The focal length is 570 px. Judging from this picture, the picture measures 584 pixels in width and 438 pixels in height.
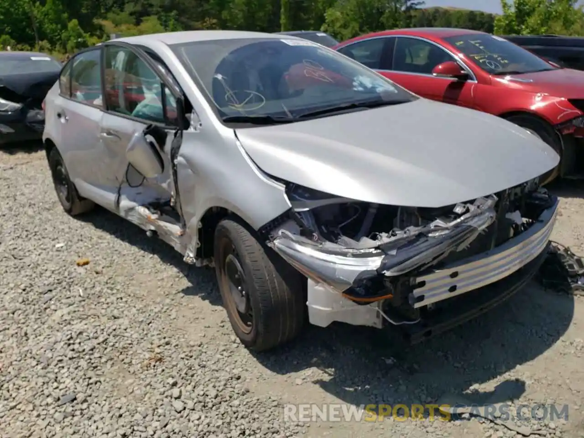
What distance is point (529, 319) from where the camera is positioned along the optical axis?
3475 mm

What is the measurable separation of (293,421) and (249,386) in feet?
1.20

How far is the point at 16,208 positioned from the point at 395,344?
14.7ft

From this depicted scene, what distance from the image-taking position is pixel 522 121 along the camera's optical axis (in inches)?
221

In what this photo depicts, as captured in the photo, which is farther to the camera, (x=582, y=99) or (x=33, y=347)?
(x=582, y=99)

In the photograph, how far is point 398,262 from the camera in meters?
2.52

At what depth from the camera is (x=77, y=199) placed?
5398 mm

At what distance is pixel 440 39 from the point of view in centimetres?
639

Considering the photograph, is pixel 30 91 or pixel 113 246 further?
pixel 30 91

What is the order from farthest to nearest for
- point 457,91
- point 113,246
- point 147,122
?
point 457,91, point 113,246, point 147,122

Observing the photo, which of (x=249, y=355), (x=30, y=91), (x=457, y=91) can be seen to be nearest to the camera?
(x=249, y=355)

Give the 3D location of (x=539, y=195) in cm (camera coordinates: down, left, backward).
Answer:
(-15, -153, -353)

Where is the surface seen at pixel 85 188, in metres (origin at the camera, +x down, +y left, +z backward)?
(-0.27, 1.80, -4.96)

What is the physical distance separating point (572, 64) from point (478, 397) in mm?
7403

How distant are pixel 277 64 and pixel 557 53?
6.69 m

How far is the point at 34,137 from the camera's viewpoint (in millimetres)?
8555

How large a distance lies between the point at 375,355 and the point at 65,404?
5.53ft

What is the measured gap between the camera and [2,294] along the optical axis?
163 inches

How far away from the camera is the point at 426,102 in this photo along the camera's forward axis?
3975mm

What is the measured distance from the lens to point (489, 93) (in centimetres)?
577

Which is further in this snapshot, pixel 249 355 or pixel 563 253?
pixel 563 253

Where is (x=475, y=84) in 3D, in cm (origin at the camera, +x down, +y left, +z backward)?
(-139, -190, -591)

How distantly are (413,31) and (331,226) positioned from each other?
4.64 m
